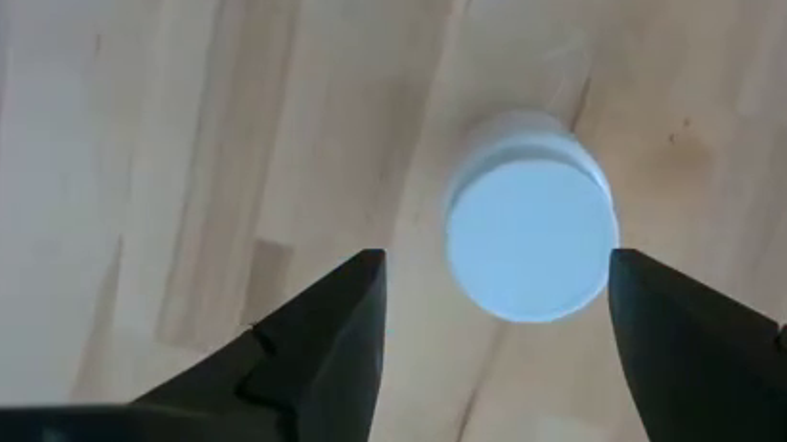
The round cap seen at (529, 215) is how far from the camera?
12.4 cm.
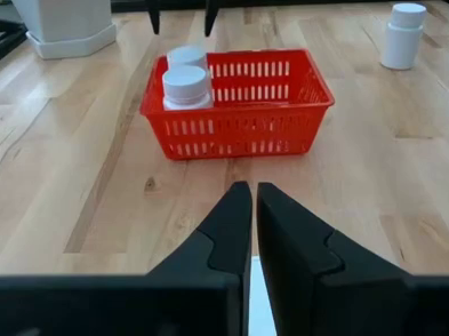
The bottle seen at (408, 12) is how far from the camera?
42.2 cm.
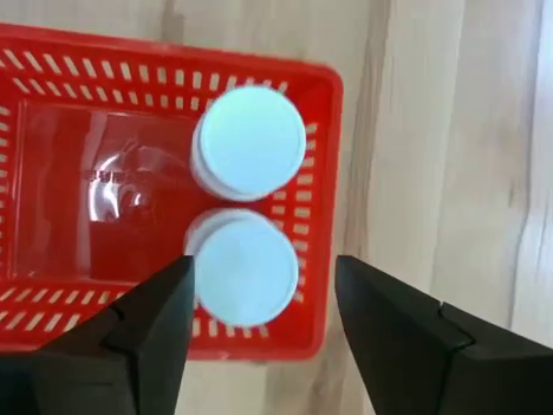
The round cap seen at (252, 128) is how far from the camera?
13.2 cm.
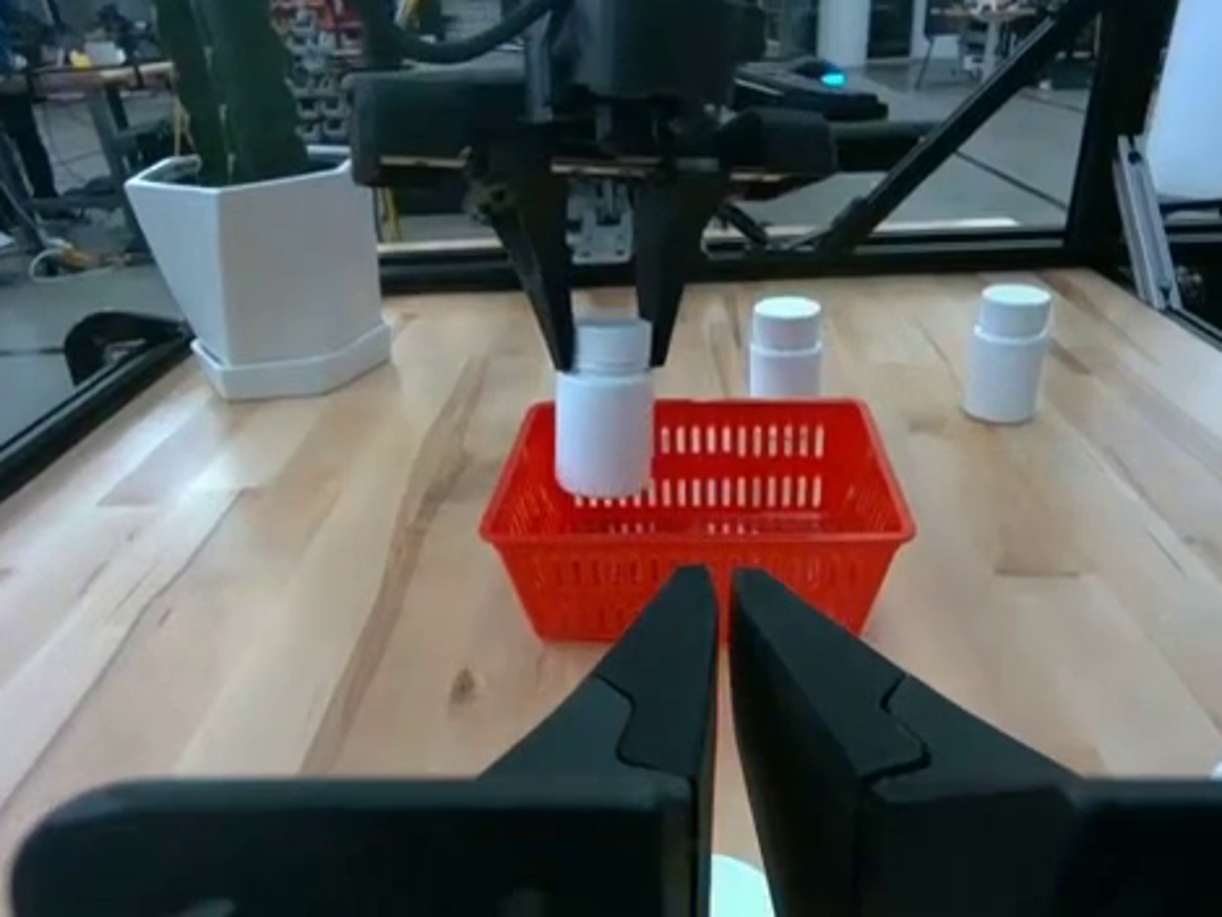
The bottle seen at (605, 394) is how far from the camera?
33.1 cm.
